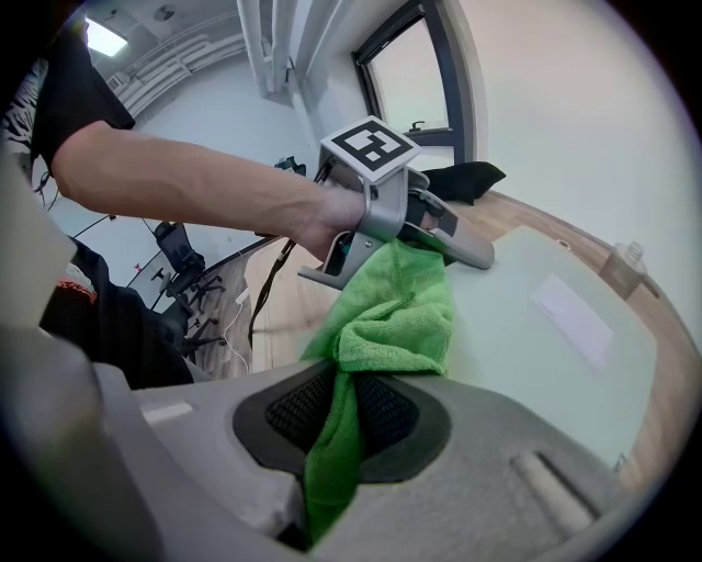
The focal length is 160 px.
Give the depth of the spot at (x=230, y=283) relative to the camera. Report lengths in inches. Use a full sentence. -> The camera is separated from the spot at (x=230, y=283) by 75.6 inches.
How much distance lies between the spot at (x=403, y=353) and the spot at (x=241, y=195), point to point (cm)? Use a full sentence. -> The segment joining the spot at (x=403, y=353) and the spot at (x=241, y=195) has a length of 16.0 centimeters.
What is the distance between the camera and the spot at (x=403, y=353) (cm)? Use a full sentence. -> The distance between the lens and the spot at (x=403, y=353) is 8.6 centimeters.
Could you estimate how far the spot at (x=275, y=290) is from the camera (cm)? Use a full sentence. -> The range from the camera to the spot at (x=275, y=290) is 29.7 centimeters.
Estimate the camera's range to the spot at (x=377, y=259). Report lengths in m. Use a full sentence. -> The distance between the lens and the spot at (x=377, y=259) is 0.125 meters.
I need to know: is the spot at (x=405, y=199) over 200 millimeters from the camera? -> No.
